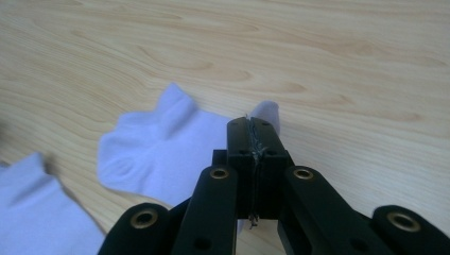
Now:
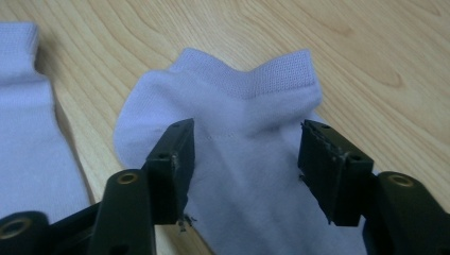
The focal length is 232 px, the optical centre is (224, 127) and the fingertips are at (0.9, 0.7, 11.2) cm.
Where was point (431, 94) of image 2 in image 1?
[269, 71]
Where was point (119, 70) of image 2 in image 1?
[91, 152]
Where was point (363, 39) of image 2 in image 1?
[219, 64]
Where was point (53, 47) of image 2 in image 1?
[52, 159]
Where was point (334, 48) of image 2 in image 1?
[204, 77]
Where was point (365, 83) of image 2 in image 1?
[228, 86]
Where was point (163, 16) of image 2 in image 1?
[105, 112]
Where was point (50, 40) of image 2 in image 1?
[49, 157]
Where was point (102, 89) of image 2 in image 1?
[85, 166]
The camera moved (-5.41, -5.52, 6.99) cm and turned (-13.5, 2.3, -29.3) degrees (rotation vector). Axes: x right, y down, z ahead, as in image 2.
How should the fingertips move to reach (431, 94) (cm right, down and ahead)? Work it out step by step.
Same point in image 1: (269, 71)
Lens distortion: small
Corrected for the turn = (269, 71) rotated by (13.5, -2.3, 29.3) degrees = (300, 42)
Disparity in x = 300 − 431 = -131 px
Pixels from centre = 300 − 224 = 76 px
Depth = (focal length × move right − pixels from centre × move ahead) ÷ disparity = (232 × (-5.41) − 76 × 6.99) ÷ (-131) = (-1255.12 − 531.24) ÷ (-131) = -1786.36 ÷ (-131) = 13.6 cm
Right of the camera ≈ 12.3 cm
Down from the camera ≈ -2.0 cm
From the fingertips = (right, down, depth) − fingertips = (12.3, -2.0, 13.6) − (0.9, 0.7, 11.2) = (11.4, -2.7, 2.4) cm
Between the fingers? no
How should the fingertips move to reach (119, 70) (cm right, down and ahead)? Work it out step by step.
Same point in image 1: (91, 152)
Lens distortion: small
Corrected for the turn = (91, 152) rotated by (13.5, -2.3, 29.3) degrees = (93, 24)
Disparity in y = 24 − 70 = -46 px
Pixels from centre = 24 − 127 = -103 px
Depth = (focal length × move down − pixels from centre × move ahead) ÷ disparity = (232 × (-5.52) − (-103) × 6.99) ÷ (-46) = (-1280.64 − (-719.97)) ÷ (-46) = -560.67 ÷ (-46) = 12.2 cm
Right of the camera = (x − centre x) × depth ÷ focal length = (119 − 224) × 12.2 ÷ 232 = -5.5 cm
Down from the camera = (y − centre y) × depth ÷ focal length = (70 − 127) × 12.2 ÷ 232 = -3.0 cm
From the fingertips = (right, down, depth) − fingertips = (-5.5, -3.0, 12.2) − (0.9, 0.7, 11.2) = (-6.4, -3.7, 1.0) cm
Between the fingers? no
